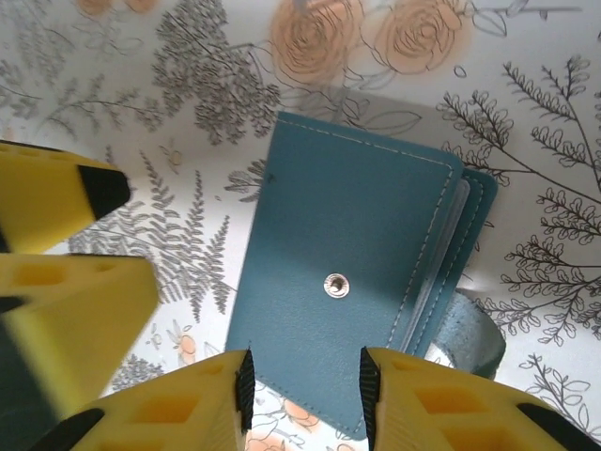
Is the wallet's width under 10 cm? Yes
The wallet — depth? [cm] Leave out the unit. 12.3
